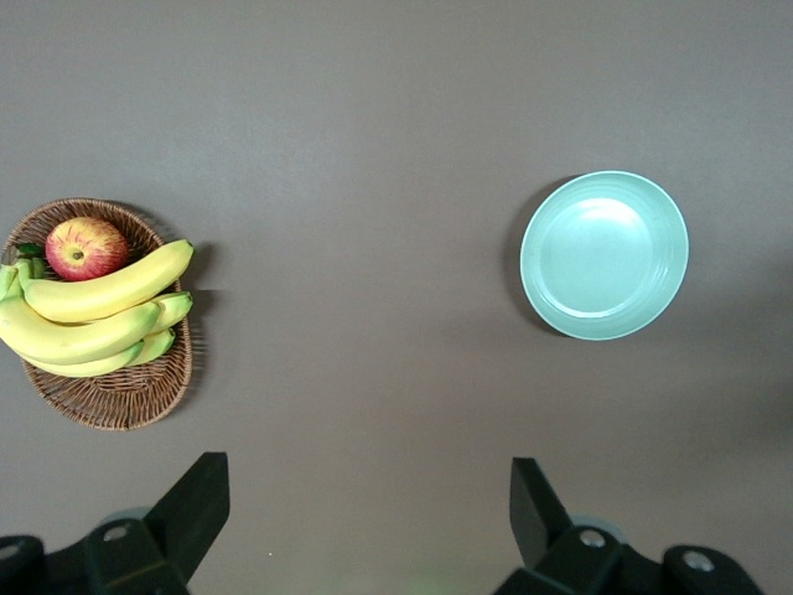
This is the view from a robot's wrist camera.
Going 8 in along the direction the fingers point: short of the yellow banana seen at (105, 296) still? Yes.
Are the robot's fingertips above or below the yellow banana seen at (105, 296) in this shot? Below.
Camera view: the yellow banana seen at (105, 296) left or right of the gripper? Left.
